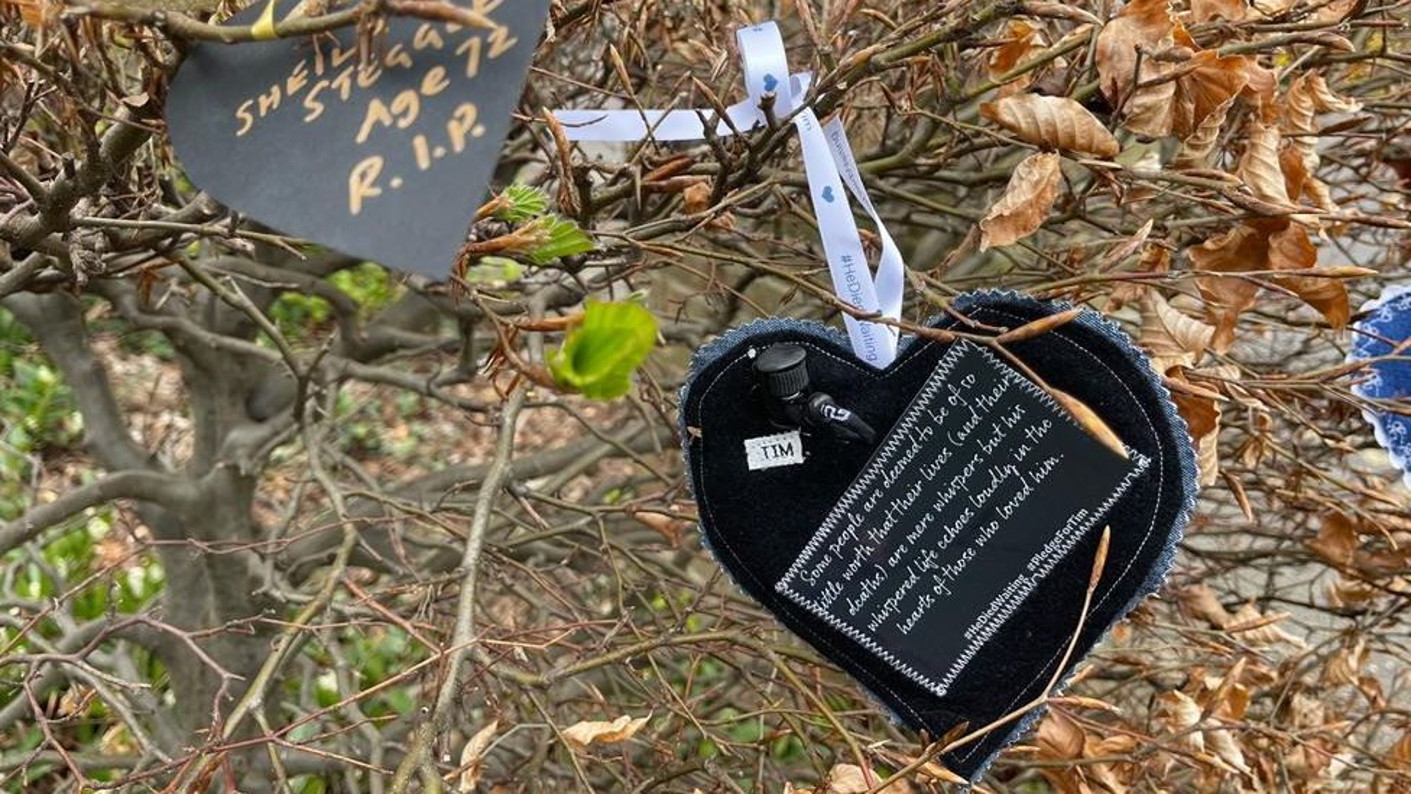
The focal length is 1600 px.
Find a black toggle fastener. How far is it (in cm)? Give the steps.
Pixel: (801, 398)
Edge pixels: (756, 356), (872, 443)
Span in the image = √((872 − 756)² + (443 − 356)²) = 145 px
Actual span ≈ 4.5 cm
Depth = focal length × actual span ÷ span in the image = 1600 × 4.5 ÷ 145 = 49.7 cm
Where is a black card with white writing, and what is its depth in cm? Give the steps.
Pixel: (956, 518)
Edge pixels: (849, 634), (1060, 408)
Span in the image = √((1060 − 849)² + (634 − 408)²) = 309 px
Actual span ≈ 10.0 cm
Depth = focal length × actual span ÷ span in the image = 1600 × 10.0 ÷ 309 = 51.8 cm
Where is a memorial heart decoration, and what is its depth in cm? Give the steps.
Pixel: (924, 457)
Edge pixels: (670, 110), (1069, 666)
Span in the image = √((1069 − 670)² + (666 − 110)²) = 684 px
Actual span ≈ 22.0 cm
Depth = focal length × actual span ÷ span in the image = 1600 × 22.0 ÷ 684 = 51.5 cm
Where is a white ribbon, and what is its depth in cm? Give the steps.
Pixel: (817, 169)
Edge pixels: (710, 112), (901, 308)
Span in the image = √((901 − 710)² + (308 − 112)²) = 274 px
Actual span ≈ 8.4 cm
Depth = focal length × actual span ÷ span in the image = 1600 × 8.4 ÷ 274 = 49.1 cm
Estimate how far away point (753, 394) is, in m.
0.51
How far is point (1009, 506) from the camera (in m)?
0.51
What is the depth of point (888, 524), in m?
0.52
